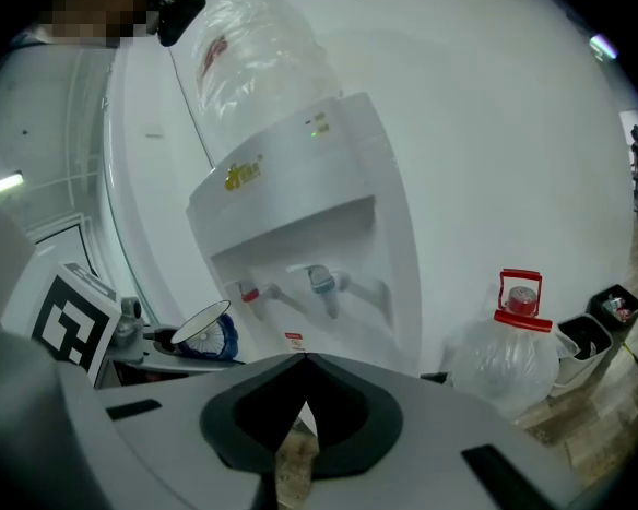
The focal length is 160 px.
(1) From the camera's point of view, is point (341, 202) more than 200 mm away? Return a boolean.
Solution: False
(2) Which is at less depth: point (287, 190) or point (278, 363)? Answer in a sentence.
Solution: In the depth comparison of point (287, 190) and point (278, 363), the closer one is point (278, 363).
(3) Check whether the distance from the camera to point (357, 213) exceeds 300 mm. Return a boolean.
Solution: False
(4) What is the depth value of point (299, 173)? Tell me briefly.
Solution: The camera sees point (299, 173) at a depth of 146 mm.
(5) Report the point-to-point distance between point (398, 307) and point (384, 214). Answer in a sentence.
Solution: The segment joining point (398, 307) and point (384, 214) has a length of 101 mm.
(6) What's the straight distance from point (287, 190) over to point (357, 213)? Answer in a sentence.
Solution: The vector from point (287, 190) to point (357, 213) has a length of 73 mm.
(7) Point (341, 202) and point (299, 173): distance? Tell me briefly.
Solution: The estimated distance from point (299, 173) to point (341, 202) is 48 mm.
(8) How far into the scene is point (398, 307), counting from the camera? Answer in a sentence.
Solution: From the viewpoint of this photo, point (398, 307) is 167 mm away.
